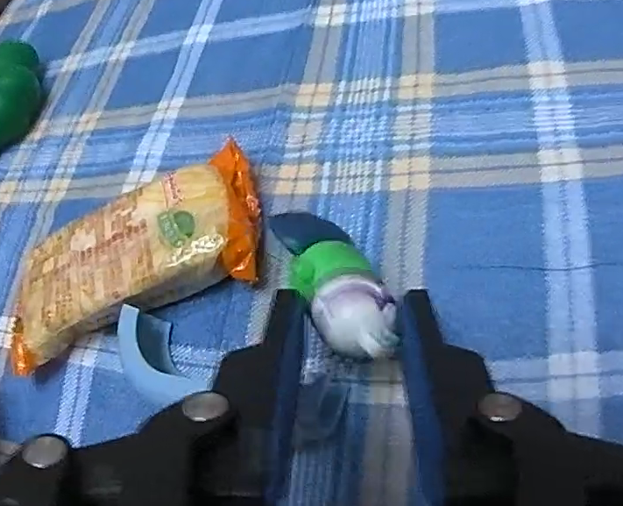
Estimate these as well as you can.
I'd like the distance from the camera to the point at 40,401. 16.9 cm
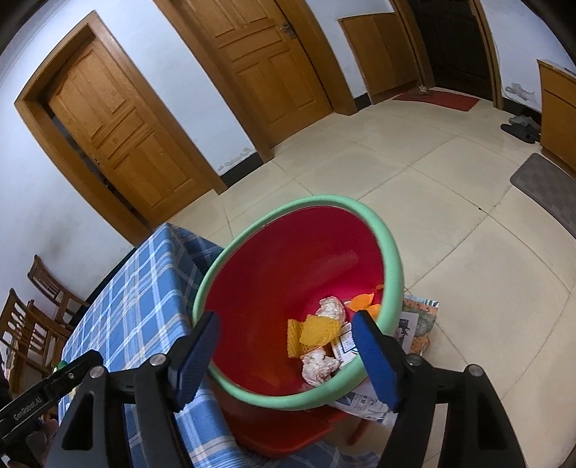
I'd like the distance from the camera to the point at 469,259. 61.0 cm
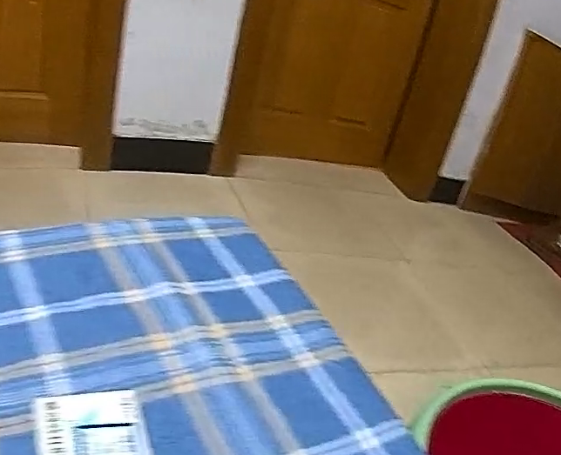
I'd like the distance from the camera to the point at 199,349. 30.9 cm
